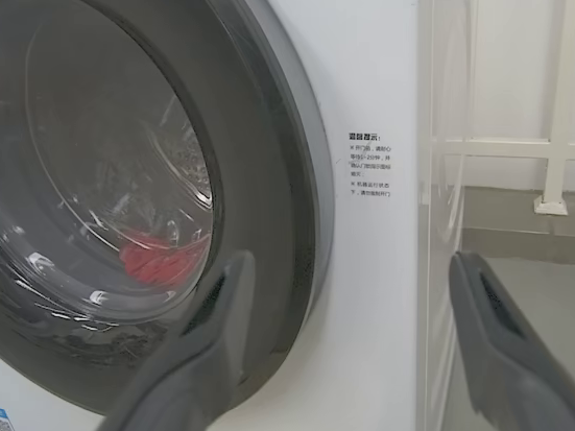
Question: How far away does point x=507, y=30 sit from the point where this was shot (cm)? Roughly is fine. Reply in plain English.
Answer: From the viewpoint of this photo, point x=507, y=30 is 119 centimeters away.

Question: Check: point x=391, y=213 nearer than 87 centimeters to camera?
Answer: yes

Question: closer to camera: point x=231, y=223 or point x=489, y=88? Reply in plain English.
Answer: For point x=231, y=223 versus point x=489, y=88, closer to the camera is point x=231, y=223.

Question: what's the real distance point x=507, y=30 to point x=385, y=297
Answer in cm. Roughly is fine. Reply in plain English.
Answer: The 3D distance between point x=507, y=30 and point x=385, y=297 comes to 105 centimeters.

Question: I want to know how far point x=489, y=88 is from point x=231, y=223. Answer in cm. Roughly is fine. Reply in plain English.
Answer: The Euclidean distance from point x=489, y=88 to point x=231, y=223 measures 107 centimeters.

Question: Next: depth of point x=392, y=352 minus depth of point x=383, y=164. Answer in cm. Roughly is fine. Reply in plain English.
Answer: Along the viewing axis, point x=392, y=352 lies beyond point x=383, y=164 by 6 centimeters.

